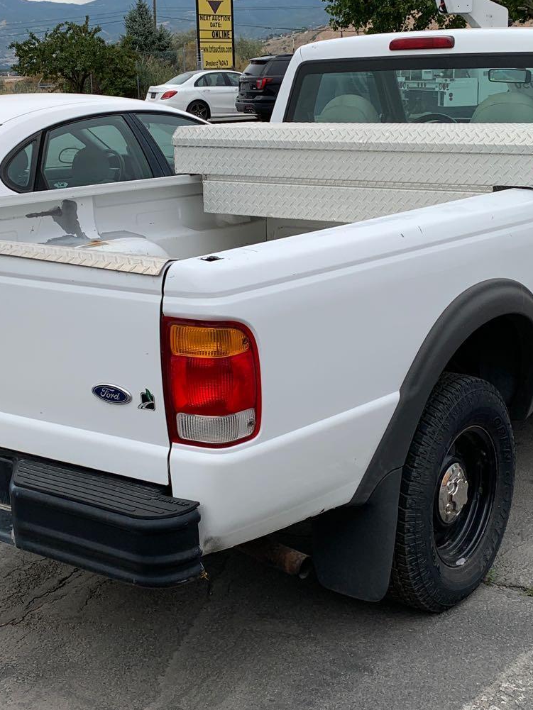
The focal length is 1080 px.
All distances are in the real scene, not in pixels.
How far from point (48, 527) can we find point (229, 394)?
0.63 metres

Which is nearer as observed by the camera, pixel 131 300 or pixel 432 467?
pixel 131 300

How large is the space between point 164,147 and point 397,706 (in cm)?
438

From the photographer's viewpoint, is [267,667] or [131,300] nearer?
[131,300]

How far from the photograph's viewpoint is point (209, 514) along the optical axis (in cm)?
266

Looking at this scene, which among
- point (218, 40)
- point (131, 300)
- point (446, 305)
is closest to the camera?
point (131, 300)

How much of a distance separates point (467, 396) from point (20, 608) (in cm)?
173

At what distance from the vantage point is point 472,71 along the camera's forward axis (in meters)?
4.76

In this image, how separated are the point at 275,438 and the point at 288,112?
3043 mm

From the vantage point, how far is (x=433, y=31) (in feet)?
15.6

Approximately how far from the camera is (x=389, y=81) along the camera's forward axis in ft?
16.5

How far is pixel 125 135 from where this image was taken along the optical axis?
21.0 ft

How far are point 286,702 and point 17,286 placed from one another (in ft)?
4.71

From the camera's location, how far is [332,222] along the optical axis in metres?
4.58

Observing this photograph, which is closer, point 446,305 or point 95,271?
point 95,271

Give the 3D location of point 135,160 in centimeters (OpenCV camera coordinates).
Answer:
(-78, -116, 638)

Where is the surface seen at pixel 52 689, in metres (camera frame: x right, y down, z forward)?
(-0.65, 1.02, 3.28)

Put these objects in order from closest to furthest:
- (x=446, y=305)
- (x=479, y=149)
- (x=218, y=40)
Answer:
(x=446, y=305) → (x=479, y=149) → (x=218, y=40)

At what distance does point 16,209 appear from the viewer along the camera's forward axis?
4.17 meters

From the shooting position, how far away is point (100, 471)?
9.28 ft

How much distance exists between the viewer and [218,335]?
8.34 feet

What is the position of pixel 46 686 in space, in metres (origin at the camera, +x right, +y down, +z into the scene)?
(-0.67, 1.01, 3.30)

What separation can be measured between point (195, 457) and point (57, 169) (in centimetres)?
382
